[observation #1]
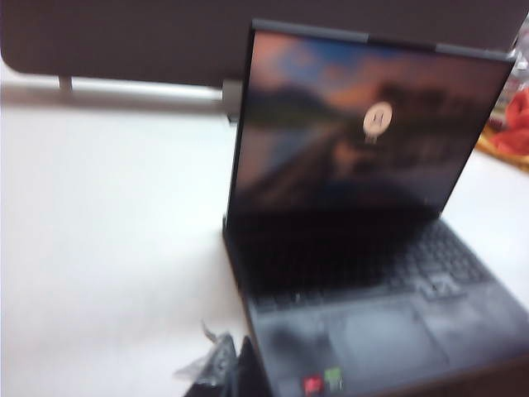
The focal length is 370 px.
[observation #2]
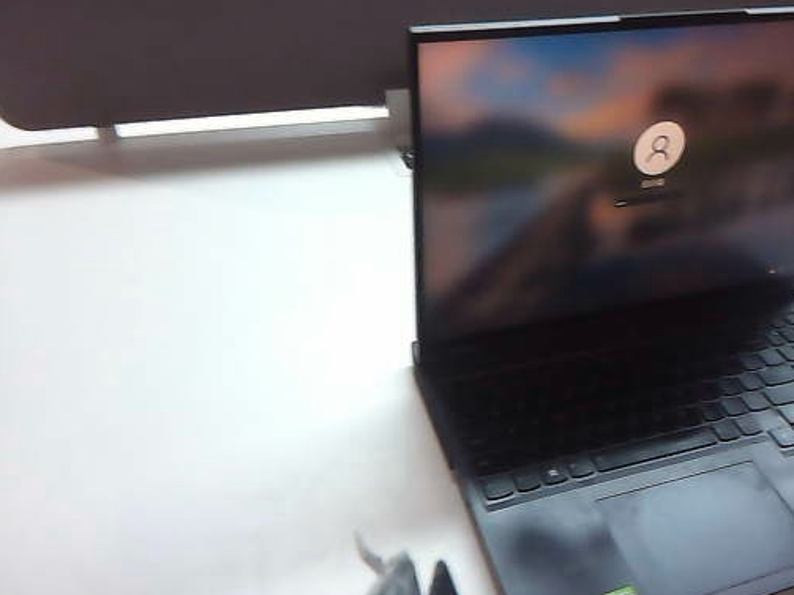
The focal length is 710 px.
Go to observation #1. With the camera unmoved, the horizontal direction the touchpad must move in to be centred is left.
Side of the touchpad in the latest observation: right.
